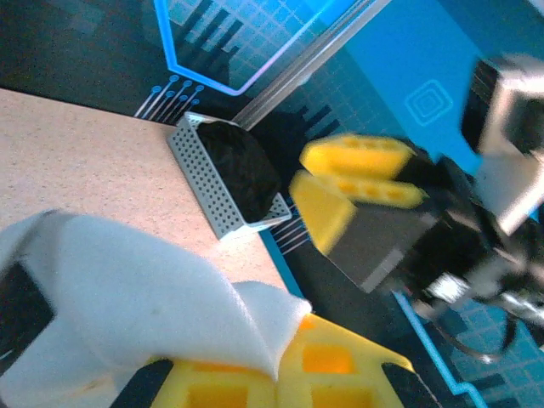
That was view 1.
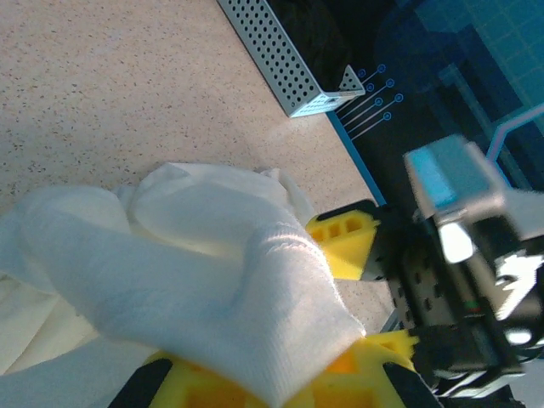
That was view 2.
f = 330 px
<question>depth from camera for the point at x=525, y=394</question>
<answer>I'd estimate 0.393 m.</answer>
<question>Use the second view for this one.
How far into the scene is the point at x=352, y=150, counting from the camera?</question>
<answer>Looks like 0.739 m.</answer>
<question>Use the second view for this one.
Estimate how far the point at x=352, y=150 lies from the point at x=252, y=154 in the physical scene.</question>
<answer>Roughly 0.330 m in a straight line.</answer>
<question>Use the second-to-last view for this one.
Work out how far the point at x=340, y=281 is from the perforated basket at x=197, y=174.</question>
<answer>Approximately 0.411 m.</answer>
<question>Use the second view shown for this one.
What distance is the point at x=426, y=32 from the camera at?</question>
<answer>Somewhere near 0.626 m.</answer>
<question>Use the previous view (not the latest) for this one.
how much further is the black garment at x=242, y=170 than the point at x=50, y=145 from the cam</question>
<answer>Looks like 0.257 m.</answer>
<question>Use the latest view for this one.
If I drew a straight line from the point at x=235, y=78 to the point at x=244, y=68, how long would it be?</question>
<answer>About 0.044 m.</answer>
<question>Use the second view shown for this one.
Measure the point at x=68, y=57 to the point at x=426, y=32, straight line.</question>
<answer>I get 0.608 m.</answer>
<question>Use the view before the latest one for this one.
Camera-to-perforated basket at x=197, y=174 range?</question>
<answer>0.704 m from the camera.</answer>
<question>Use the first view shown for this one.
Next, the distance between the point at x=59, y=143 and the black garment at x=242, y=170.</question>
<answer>0.369 m or so.</answer>
